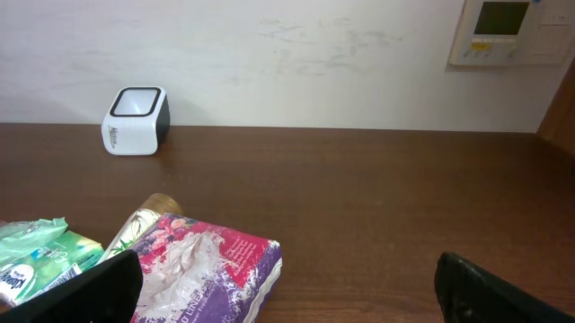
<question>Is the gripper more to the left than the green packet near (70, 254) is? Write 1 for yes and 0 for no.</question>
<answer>0</answer>
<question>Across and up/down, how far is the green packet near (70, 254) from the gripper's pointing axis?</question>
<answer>8.0 in left; 4.9 in down</answer>
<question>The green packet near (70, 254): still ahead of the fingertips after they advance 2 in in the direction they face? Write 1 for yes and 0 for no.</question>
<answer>1</answer>
